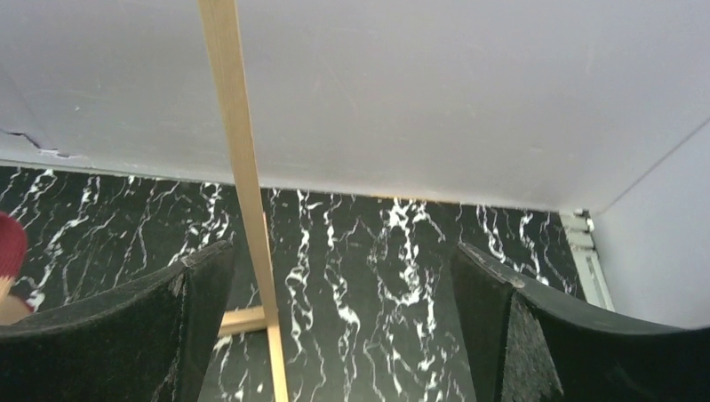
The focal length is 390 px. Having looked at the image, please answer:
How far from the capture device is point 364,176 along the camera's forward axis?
0.541 m

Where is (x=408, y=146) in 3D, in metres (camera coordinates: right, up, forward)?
(0.068, 0.070, 0.493)

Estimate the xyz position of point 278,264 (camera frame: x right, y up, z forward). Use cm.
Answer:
(-9.5, -7.9, 47.9)

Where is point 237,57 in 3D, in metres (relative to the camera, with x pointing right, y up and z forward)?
(-0.044, 0.054, 0.145)

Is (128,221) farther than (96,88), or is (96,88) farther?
(128,221)

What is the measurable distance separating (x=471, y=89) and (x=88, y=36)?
1.309ft

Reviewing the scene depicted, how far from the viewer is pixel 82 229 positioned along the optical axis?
47.4 cm

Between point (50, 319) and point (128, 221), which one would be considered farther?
point (128, 221)

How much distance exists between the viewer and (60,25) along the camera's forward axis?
0.380 meters

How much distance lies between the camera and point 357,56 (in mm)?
395

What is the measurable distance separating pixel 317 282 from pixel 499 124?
0.292 meters

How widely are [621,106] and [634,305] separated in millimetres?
265

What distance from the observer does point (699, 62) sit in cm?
38.4

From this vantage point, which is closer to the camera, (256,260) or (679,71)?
(256,260)

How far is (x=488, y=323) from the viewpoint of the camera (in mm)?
105

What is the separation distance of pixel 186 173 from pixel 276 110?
17.9 centimetres

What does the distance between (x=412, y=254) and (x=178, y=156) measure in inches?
13.34

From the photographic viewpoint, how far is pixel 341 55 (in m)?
0.396

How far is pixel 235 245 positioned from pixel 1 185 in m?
0.310

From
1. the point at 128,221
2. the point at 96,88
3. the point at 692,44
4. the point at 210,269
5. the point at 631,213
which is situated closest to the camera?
the point at 210,269

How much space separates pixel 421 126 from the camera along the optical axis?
0.467m

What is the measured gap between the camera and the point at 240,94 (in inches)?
6.24

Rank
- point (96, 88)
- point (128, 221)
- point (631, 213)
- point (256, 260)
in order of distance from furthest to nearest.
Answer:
point (631, 213) → point (128, 221) → point (96, 88) → point (256, 260)
